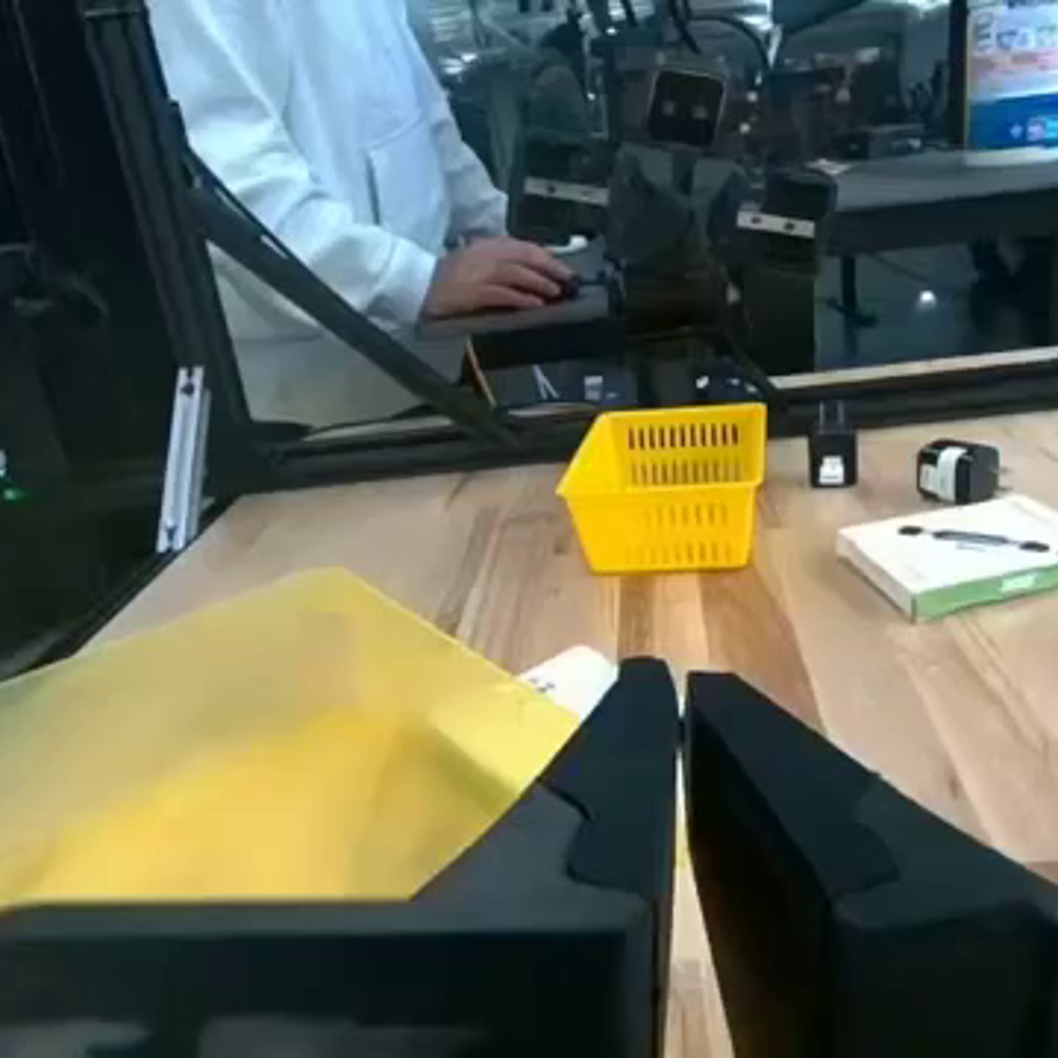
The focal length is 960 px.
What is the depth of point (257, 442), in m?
0.79
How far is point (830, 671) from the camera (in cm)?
43.9
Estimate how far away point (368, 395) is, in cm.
88.4
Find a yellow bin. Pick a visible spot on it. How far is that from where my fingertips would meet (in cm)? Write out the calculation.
Where the fingertips would meet: at (691, 697), depth ≈ 10.9 cm
Yellow bin: at (674, 459), depth ≈ 65.7 cm
Forward = object depth - fingertip depth = 65.7 - 10.9 = 54.8 cm
Right of the fingertips ≈ 4.2 cm
Down from the fingertips ≈ -7.0 cm
Distance = √(forward² + right² + down²) = √(54.8² + 4.2² + (-7.0)²) = 55.4 cm
